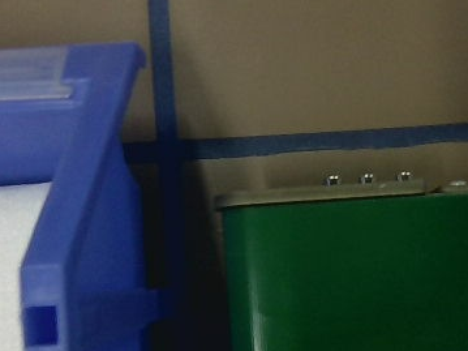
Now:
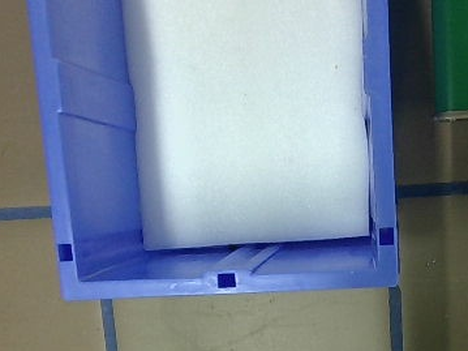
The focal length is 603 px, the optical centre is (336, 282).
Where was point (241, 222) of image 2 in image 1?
out of view
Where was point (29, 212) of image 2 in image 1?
out of view
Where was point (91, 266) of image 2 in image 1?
out of view
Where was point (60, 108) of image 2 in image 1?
out of view
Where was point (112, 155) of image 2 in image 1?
out of view
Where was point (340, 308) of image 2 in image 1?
out of view
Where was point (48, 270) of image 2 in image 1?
out of view
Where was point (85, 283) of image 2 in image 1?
out of view
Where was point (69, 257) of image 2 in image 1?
out of view
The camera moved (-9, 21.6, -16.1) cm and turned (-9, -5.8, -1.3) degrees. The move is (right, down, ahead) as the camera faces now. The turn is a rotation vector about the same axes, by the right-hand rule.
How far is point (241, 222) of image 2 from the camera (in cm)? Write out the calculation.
In image 1: out of view, so can't triangulate
Estimated depth ~ 44.7 cm
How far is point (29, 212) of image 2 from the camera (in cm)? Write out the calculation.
In image 1: out of view, so can't triangulate
Estimated depth ~ 48.8 cm
